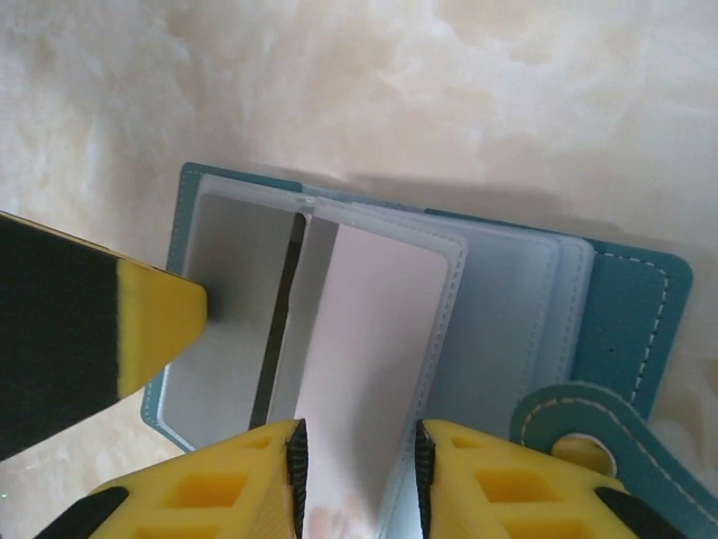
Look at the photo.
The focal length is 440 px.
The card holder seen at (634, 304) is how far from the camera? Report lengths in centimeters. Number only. 9.0
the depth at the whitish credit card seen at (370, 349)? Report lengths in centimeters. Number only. 10.8
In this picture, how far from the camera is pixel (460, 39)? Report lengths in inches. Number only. 4.5
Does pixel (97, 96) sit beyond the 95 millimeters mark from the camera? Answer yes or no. Yes
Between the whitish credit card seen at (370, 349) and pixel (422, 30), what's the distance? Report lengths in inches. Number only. 3.4
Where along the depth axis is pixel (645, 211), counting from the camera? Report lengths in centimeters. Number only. 9.1
